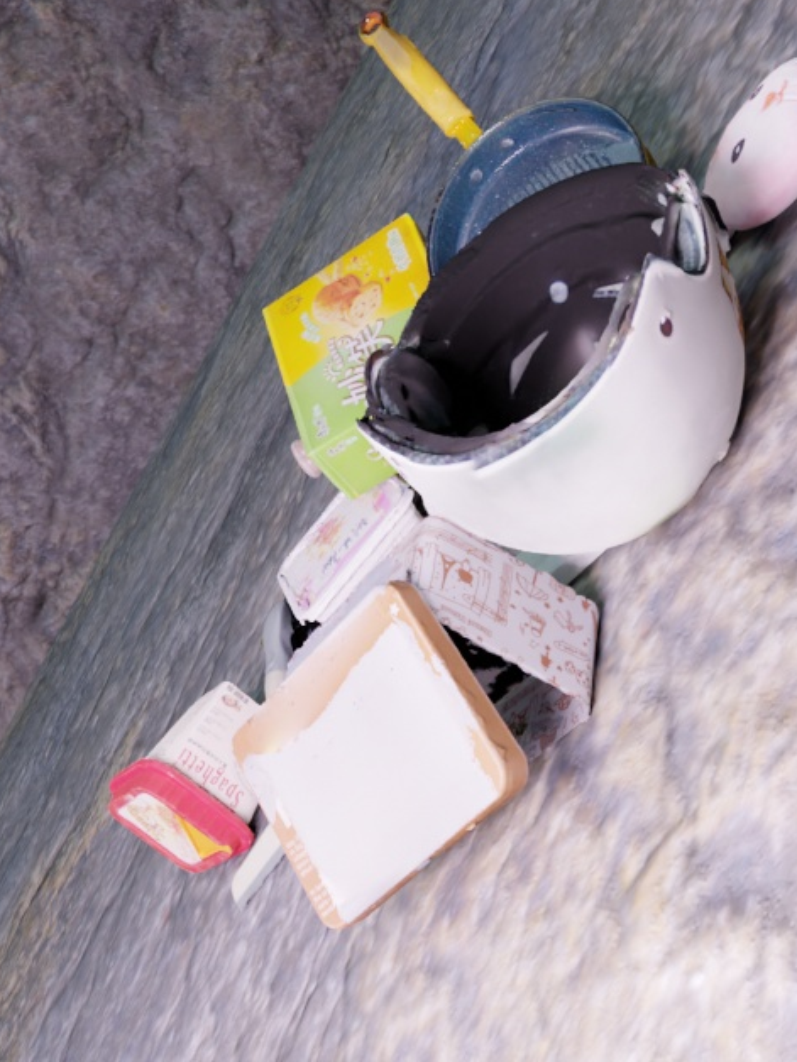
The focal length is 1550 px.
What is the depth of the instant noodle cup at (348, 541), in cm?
128.3
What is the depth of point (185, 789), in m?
1.248
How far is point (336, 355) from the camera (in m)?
1.250
